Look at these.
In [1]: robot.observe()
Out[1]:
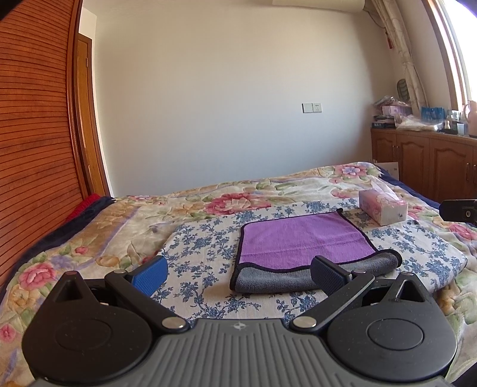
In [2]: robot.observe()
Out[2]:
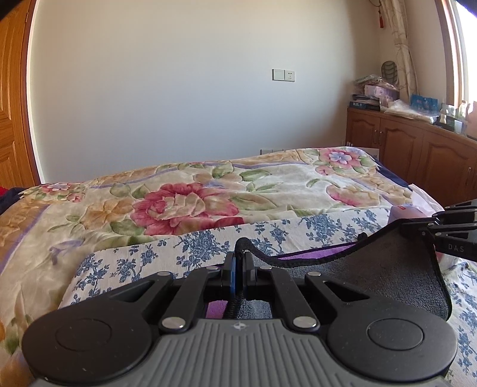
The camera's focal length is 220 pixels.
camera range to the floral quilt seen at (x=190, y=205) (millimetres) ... 540
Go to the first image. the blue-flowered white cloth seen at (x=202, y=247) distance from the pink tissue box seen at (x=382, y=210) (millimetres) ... 457
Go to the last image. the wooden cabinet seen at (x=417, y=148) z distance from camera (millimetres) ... 974
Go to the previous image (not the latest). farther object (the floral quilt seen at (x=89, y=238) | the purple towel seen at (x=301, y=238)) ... floral quilt
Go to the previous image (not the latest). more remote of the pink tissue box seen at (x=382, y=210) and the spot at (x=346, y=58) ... spot at (x=346, y=58)
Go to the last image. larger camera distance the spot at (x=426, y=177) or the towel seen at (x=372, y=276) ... spot at (x=426, y=177)
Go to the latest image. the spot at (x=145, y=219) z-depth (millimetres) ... 480
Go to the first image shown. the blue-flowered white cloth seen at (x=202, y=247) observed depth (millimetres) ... 531
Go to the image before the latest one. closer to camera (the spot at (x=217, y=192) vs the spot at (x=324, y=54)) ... spot at (x=217, y=192)
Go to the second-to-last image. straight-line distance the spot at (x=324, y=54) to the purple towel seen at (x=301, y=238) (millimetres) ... 1859
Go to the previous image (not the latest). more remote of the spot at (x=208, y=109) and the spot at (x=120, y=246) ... spot at (x=208, y=109)
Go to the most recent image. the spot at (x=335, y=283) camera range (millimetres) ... 84
